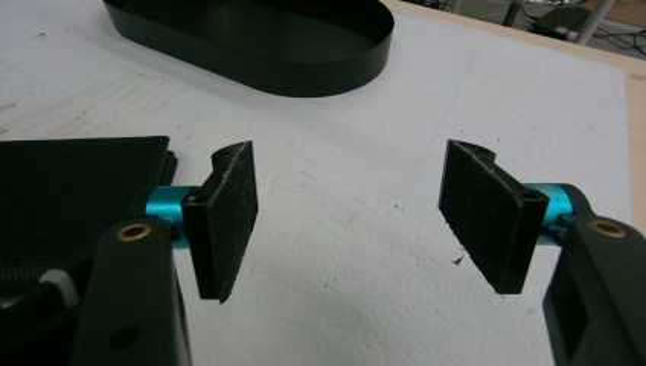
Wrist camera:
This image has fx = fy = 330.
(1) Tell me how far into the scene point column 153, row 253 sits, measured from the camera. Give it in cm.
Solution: 6
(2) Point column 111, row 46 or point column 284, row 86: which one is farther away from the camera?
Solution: point column 111, row 46
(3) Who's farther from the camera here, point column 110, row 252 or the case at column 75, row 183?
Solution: case at column 75, row 183
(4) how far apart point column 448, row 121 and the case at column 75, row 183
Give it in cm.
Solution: 24
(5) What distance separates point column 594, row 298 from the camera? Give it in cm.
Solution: 6
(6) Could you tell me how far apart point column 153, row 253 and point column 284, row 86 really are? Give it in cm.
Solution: 21
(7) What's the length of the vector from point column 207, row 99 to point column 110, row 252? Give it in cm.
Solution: 21
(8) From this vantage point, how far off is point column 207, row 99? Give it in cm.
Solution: 25
